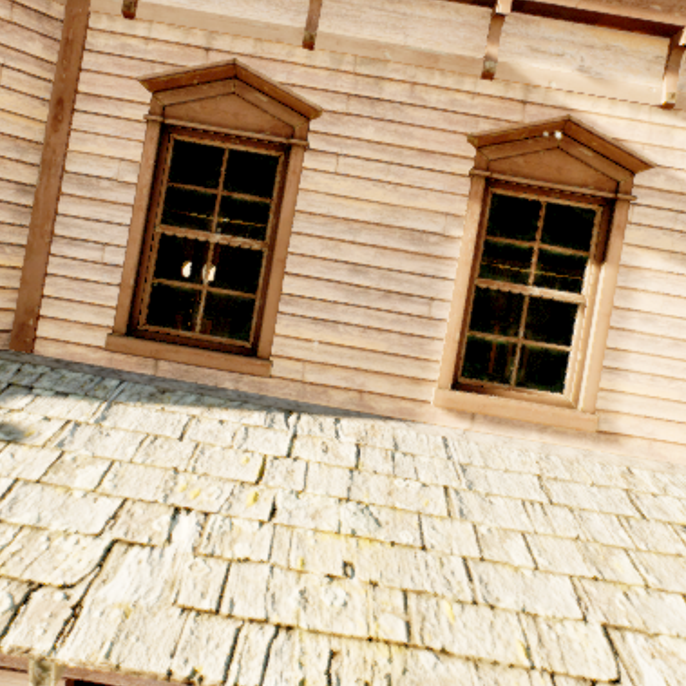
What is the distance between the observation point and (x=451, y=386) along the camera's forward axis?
463 cm

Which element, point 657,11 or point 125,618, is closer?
point 125,618

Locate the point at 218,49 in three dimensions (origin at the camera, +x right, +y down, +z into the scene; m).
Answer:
(-0.97, -2.29, 4.25)

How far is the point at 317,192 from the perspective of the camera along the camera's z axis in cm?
439

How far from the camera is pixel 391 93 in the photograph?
431 centimetres

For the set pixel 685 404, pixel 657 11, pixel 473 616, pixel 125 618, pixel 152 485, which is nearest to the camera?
pixel 125 618

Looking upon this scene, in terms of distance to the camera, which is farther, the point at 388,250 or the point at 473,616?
the point at 388,250

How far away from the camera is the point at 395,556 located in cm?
320

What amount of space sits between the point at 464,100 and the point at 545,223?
47.9 inches

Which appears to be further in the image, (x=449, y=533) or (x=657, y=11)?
(x=657, y=11)

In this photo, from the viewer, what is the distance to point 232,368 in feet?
14.7

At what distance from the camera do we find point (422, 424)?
15.1 ft

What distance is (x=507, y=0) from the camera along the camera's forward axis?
403cm

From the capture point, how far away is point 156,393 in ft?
14.1

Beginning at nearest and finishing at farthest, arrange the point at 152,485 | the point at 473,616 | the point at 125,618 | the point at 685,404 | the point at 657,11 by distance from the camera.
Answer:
1. the point at 125,618
2. the point at 473,616
3. the point at 152,485
4. the point at 657,11
5. the point at 685,404

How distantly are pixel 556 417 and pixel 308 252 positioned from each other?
2.29 m

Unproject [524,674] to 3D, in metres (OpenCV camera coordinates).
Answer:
(0.77, 1.40, 2.68)

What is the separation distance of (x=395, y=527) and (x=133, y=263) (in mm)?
2716

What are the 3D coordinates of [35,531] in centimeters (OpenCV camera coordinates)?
(-149, 89, 290)

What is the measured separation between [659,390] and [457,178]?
7.49 feet

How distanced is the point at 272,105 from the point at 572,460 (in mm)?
3512

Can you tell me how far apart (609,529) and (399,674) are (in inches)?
72.9

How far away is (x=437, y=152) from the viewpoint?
4.37m
